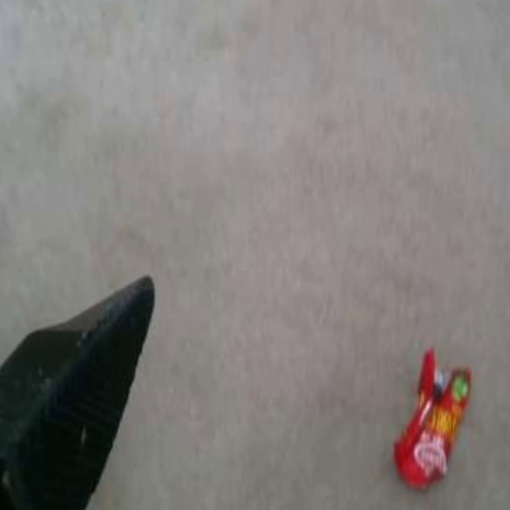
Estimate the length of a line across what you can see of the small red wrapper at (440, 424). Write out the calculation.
True size ≈ 3.1 cm
Edge pixels: (413, 415), (457, 430)
Size in pixels = sqrt((457 - 413)^2 + (430 - 415)^2) = 46 px
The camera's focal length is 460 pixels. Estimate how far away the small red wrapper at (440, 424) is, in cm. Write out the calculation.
Depth = focal length * true size / size in pixels = 460 * 3.1 / 46 = 31.0 cm
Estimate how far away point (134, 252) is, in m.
0.351
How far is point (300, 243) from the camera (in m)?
0.369
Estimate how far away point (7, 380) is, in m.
0.080
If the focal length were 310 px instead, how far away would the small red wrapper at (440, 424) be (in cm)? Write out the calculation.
Depth = focal length * true size / size in pixels = 310 * 3.1 / 46 = 20.9 cm
